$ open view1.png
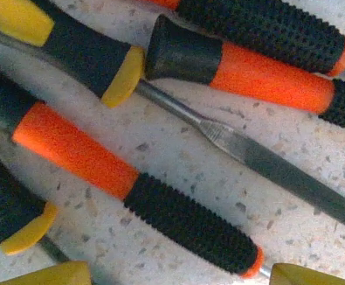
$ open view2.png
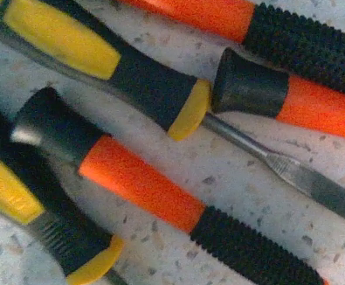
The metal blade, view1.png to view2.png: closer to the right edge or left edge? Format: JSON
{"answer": "right edge"}

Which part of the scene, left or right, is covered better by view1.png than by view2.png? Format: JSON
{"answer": "right"}

